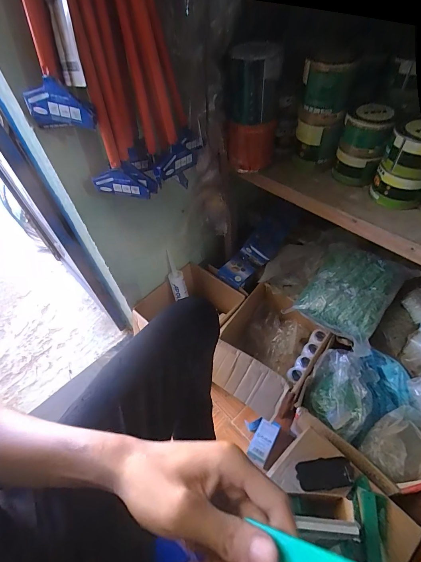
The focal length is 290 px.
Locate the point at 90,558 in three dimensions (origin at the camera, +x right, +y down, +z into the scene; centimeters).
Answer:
(-12.4, 28.5, 30.1)

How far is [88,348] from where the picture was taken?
1180 millimetres

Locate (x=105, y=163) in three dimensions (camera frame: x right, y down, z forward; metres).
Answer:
(-0.244, -0.274, 0.679)

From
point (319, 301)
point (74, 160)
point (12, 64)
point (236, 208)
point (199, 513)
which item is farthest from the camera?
point (236, 208)

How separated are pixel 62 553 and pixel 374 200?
0.763m

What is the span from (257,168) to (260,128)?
93 mm

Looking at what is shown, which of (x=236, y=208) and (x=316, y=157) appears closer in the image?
(x=316, y=157)

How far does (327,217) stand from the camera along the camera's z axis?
0.663 meters

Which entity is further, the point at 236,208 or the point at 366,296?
the point at 236,208

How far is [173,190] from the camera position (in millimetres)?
788

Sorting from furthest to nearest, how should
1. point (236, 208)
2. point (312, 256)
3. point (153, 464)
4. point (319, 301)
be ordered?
point (236, 208)
point (312, 256)
point (319, 301)
point (153, 464)

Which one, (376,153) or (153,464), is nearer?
(153,464)

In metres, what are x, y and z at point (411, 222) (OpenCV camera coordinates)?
(0.409, -0.119, 0.595)

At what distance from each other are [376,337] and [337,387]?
0.691ft

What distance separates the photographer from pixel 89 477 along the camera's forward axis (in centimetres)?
23.4

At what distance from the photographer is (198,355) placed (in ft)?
2.002

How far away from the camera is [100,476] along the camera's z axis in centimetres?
22.9

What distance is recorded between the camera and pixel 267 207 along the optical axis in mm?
970

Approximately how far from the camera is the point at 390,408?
2.291 ft

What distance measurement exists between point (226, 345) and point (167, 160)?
0.511 meters

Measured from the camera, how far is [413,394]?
70.1 cm

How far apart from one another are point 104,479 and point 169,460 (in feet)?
0.189

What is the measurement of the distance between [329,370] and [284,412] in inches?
9.53
